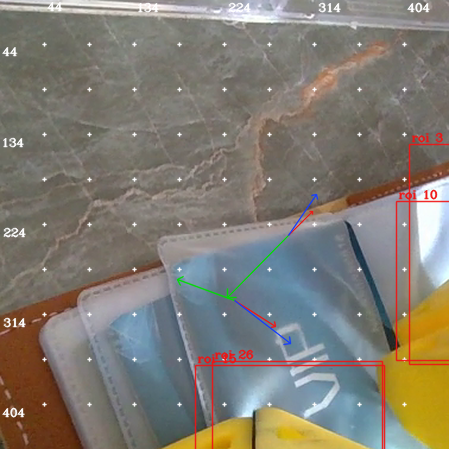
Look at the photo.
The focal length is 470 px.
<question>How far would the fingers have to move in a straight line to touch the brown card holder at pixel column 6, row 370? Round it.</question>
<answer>5 centimetres.</answer>
